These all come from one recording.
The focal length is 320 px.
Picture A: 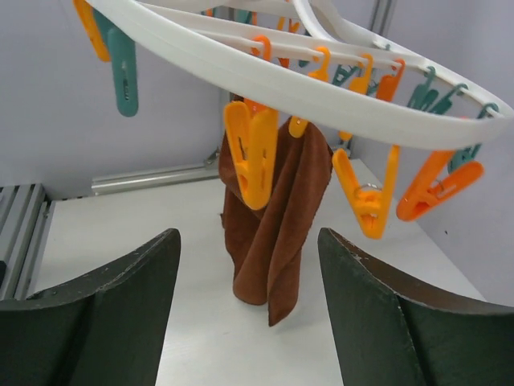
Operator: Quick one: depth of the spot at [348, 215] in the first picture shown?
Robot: about 647 mm
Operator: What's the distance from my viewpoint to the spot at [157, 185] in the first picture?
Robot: about 680 mm
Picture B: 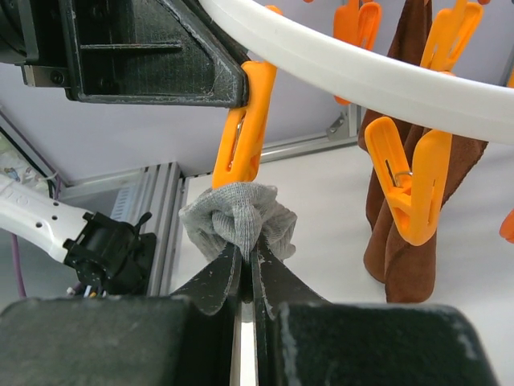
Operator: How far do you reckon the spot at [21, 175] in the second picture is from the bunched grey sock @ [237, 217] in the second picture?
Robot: about 817 mm
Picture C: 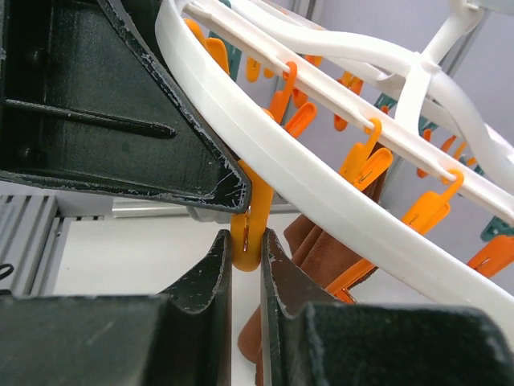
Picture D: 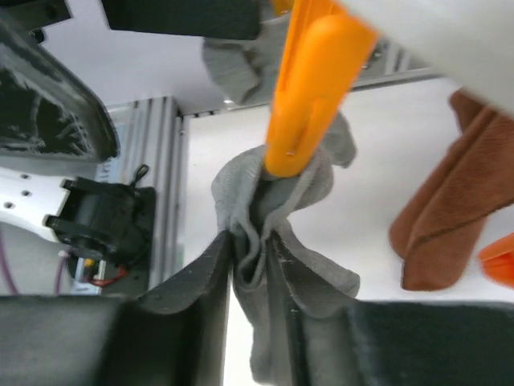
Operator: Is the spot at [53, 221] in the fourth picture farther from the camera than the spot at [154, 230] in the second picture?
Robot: no
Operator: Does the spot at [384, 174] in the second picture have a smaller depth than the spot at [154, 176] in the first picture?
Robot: yes
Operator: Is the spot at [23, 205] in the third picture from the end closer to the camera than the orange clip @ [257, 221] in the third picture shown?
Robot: no
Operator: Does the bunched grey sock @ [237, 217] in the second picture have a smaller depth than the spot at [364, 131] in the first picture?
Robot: yes
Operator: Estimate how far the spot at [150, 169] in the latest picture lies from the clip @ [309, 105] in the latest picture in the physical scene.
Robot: about 486 mm
